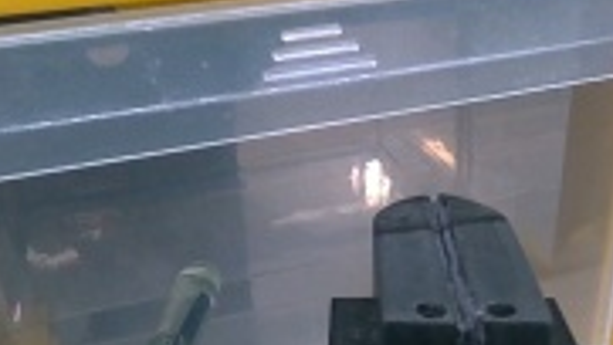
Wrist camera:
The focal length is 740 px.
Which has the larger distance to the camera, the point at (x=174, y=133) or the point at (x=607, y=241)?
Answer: Looks like the point at (x=607, y=241).
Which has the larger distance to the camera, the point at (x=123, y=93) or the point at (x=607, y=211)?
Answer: Looks like the point at (x=607, y=211).
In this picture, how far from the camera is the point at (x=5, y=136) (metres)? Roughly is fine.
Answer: It's about 0.07 meters away.
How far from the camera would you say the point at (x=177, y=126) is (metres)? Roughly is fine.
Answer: About 0.07 meters from the camera.
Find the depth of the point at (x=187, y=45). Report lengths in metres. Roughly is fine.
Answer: The camera is 0.09 meters from the point at (x=187, y=45).
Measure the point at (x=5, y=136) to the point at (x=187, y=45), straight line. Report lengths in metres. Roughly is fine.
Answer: roughly 0.03 meters
